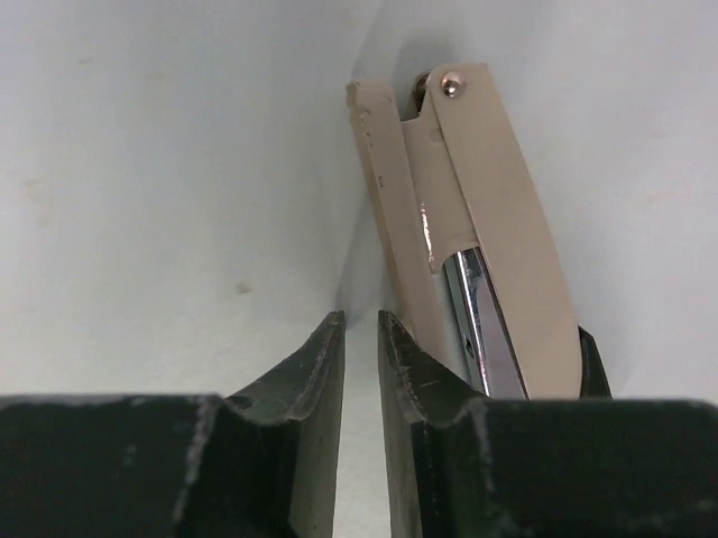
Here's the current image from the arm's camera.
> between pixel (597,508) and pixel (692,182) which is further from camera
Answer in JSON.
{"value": "pixel (692,182)"}
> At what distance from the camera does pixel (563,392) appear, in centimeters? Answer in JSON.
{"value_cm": 12.2}
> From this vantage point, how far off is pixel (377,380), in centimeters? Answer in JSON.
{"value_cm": 15.6}
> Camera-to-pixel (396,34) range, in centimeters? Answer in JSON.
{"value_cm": 11.4}
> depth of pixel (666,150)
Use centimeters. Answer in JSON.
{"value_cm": 12.5}
